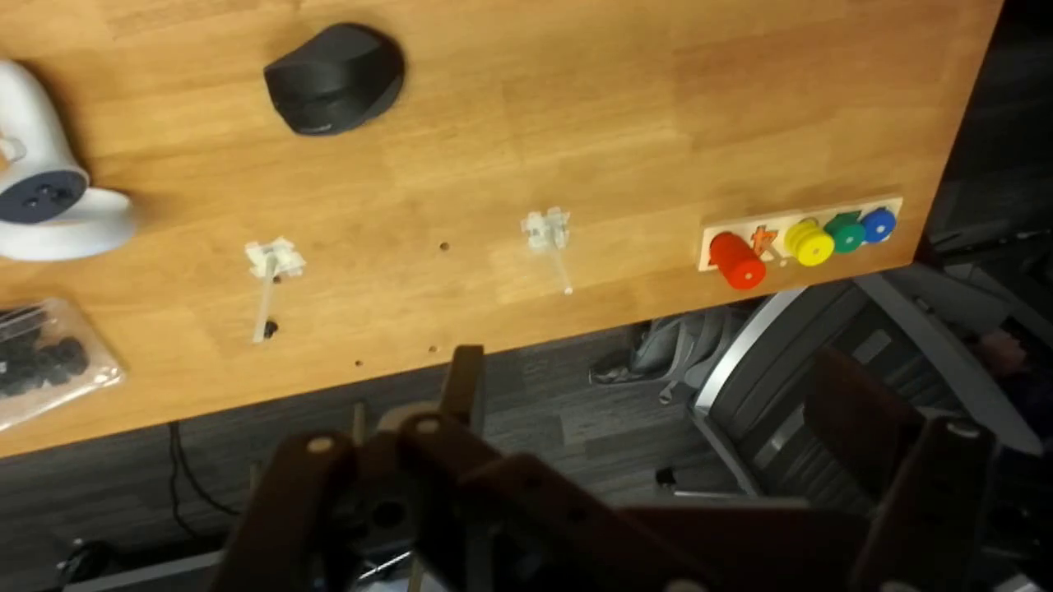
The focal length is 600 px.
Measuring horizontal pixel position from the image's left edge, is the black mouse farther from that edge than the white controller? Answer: yes
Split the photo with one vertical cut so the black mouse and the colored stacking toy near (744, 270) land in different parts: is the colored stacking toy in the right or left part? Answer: right
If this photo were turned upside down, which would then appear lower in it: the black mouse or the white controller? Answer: the black mouse
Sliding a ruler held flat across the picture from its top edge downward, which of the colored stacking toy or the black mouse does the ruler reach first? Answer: the black mouse
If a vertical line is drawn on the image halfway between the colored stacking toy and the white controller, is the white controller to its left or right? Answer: left
